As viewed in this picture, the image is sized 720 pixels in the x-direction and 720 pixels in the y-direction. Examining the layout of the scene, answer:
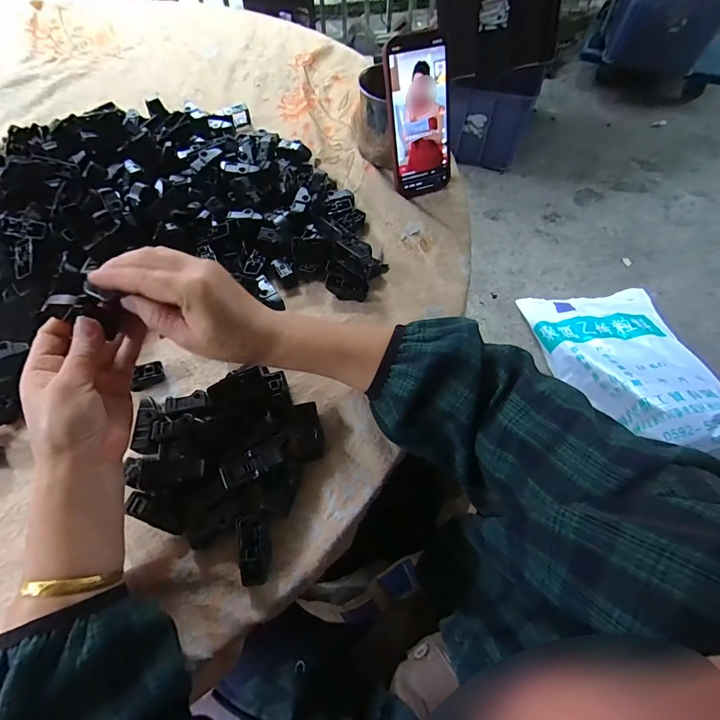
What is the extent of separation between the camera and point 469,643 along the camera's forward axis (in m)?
0.284

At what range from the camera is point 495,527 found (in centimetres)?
29.3

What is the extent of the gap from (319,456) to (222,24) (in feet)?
2.832

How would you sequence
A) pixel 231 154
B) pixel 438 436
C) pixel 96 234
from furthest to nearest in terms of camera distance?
pixel 231 154 → pixel 96 234 → pixel 438 436

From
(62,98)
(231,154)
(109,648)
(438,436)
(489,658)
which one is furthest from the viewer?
(62,98)

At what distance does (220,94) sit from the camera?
24.51 inches

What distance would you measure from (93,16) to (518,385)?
1042mm

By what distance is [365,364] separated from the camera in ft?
1.016

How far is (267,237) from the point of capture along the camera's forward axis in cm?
42.1

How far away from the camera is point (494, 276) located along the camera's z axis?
150.5 cm

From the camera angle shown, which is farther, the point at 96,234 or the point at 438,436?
the point at 96,234

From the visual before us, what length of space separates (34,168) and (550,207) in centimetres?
181.8

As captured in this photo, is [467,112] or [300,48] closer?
[300,48]

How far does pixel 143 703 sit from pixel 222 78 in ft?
2.619

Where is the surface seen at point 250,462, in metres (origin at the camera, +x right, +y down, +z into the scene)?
(-0.087, 0.081, 0.300)

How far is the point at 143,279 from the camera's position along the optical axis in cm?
25.7

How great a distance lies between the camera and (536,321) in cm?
136.9

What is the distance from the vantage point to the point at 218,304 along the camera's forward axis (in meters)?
0.264

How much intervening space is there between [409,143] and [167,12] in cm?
68.7

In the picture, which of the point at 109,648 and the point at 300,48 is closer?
the point at 109,648

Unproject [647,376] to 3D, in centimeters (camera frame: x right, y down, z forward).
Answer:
(78.6, 4.4, 104.3)

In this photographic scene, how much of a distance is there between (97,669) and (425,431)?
0.266 metres

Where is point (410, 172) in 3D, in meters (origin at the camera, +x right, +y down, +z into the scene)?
(0.064, -0.239, 0.486)
